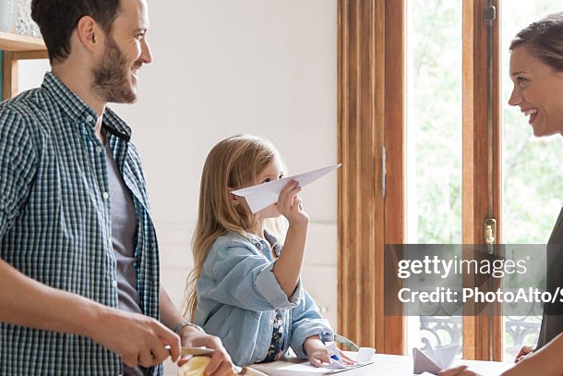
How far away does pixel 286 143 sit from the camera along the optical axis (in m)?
3.93

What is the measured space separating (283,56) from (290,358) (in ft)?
6.17

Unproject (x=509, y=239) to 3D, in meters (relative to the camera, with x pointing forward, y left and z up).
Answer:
(3.75, -0.87, -0.20)

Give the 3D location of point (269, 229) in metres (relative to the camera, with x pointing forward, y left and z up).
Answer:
(2.73, 0.03, -0.12)

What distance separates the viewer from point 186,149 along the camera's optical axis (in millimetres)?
4104

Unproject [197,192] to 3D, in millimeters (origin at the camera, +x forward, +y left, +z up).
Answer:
(4133, 352, -19)

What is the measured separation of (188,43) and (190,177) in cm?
56

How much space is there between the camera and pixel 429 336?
3.89 m

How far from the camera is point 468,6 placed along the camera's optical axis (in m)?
3.75

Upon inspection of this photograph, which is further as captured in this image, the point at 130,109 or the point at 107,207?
the point at 130,109

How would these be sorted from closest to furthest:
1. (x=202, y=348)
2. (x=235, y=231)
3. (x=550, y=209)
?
1. (x=202, y=348)
2. (x=235, y=231)
3. (x=550, y=209)

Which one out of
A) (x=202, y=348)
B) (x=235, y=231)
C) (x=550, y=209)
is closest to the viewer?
(x=202, y=348)

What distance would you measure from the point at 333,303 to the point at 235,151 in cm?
147

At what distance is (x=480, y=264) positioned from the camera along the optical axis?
383 cm

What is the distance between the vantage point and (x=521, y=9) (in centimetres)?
372

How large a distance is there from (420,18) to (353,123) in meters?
0.49

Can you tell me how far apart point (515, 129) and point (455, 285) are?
2.21ft

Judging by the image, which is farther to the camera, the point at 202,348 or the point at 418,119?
the point at 418,119

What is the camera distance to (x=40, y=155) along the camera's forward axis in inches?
67.5

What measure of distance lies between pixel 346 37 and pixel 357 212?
0.69 m

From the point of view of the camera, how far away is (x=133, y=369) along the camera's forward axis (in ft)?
6.17

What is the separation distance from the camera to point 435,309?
12.8ft

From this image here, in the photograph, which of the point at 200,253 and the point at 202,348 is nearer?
the point at 202,348
